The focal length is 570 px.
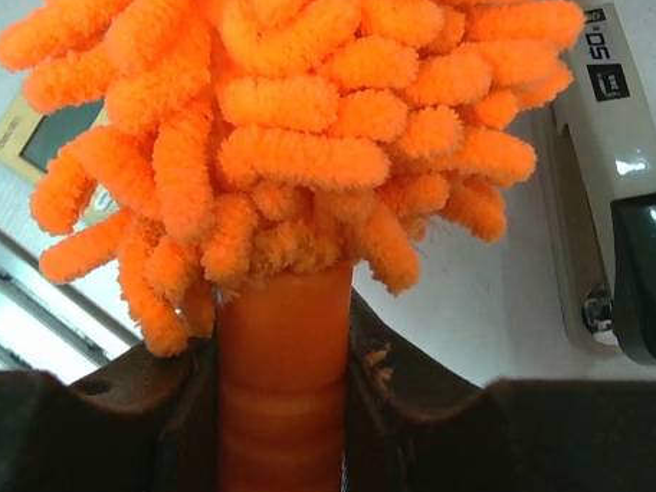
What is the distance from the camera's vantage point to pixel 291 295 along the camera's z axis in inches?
3.70

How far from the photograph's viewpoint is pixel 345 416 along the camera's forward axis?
10.2cm

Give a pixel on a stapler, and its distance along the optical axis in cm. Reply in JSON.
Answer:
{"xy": [616, 200], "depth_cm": 21.9}

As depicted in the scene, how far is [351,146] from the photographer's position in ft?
0.26

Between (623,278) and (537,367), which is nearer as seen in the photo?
(623,278)

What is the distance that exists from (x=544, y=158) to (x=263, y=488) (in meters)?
0.21

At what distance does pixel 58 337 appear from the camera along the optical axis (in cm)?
27.6

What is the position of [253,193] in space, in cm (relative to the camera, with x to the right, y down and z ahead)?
(-1.1, -0.8, 8.4)

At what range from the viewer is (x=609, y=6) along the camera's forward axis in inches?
9.14

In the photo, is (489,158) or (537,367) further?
(537,367)

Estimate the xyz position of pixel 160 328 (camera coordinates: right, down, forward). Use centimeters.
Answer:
(-2.7, 1.3, 8.9)

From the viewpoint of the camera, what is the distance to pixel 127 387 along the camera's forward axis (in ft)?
0.26

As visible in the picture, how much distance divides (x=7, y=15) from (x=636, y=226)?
0.30m

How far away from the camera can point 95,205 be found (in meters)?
0.26

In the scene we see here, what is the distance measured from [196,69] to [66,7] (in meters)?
0.02

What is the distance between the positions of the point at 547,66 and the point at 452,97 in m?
0.02

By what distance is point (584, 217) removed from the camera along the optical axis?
10.20 inches

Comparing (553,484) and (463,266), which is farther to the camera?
(463,266)
